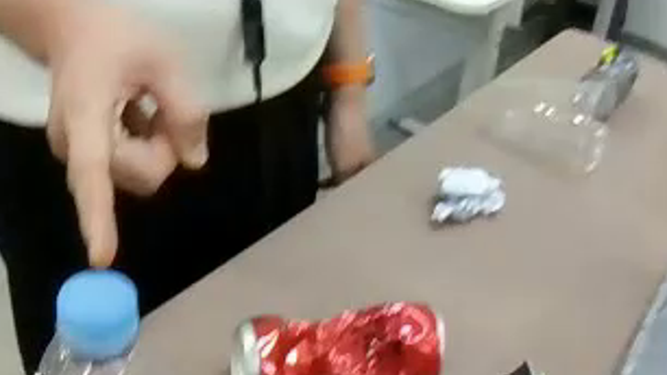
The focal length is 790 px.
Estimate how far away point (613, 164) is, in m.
0.734
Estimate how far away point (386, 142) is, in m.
2.616
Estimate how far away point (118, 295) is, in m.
0.303
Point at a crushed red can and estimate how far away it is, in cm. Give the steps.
Location: (384, 347)
Edge pixels: (232, 361), (443, 344)
Size in pixels = √((443 - 232)² + (361 - 344)²) = 212 px
Actual size ≈ 13.0 cm
Distance = focal length · actual size / size in pixels = 790 · 13.0 / 212 = 48.4 cm
